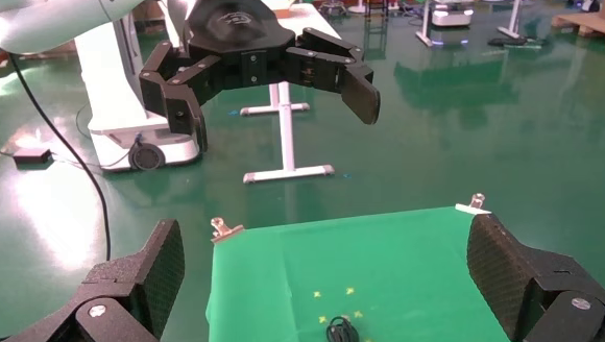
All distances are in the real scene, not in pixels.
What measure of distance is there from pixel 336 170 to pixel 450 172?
0.299 m

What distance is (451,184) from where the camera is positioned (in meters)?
1.151

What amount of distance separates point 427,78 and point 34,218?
4.904 feet

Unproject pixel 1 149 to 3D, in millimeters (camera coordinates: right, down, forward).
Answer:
(-901, -64, 1346)

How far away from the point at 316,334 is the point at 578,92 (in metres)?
1.629

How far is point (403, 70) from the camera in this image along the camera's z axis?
200.9 cm

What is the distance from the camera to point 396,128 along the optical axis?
145.9cm

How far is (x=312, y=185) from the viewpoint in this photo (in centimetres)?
115.8

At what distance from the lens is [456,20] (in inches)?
109.26

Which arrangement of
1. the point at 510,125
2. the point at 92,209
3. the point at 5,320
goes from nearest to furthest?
the point at 5,320 → the point at 92,209 → the point at 510,125

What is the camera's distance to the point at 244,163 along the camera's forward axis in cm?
126.1

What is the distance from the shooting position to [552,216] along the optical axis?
1.022 m

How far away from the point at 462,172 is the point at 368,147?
0.275m

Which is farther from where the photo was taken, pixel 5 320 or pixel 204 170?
pixel 204 170

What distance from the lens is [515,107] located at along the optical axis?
1.599 metres

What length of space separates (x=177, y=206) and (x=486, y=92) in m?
1.254

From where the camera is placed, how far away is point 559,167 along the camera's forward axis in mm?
1224

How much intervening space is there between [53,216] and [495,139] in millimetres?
1225

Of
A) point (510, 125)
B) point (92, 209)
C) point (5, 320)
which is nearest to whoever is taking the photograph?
point (5, 320)

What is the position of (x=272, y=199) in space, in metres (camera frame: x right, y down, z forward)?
(-0.072, 0.070, 1.099)

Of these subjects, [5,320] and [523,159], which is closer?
[5,320]

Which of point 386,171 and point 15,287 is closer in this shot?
point 15,287

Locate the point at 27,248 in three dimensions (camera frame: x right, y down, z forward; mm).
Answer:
(-574, 162, 925)
